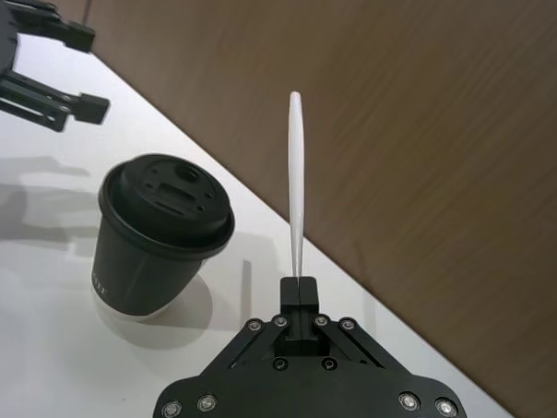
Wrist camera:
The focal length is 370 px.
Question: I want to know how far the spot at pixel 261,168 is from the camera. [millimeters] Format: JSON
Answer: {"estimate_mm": 490}

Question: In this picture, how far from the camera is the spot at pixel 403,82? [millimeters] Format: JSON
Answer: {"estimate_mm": 378}

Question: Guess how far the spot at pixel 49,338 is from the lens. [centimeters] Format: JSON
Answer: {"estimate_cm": 23.0}

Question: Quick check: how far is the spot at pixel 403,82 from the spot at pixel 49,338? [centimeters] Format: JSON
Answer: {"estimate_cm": 38.1}

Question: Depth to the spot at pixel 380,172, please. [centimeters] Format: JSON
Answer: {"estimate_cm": 41.6}

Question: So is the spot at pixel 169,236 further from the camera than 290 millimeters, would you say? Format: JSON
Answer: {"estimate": false}

